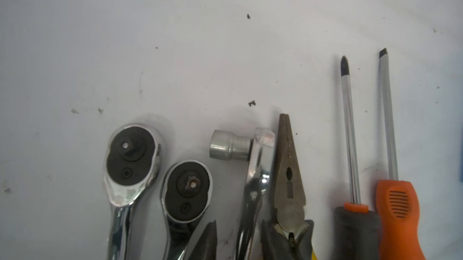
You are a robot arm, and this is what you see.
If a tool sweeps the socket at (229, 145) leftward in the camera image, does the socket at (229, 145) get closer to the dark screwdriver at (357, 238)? No
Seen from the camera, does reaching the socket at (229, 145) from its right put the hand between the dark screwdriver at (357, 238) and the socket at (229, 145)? Yes
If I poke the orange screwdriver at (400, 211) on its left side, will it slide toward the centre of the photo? No
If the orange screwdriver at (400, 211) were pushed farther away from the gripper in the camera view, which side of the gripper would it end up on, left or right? Right
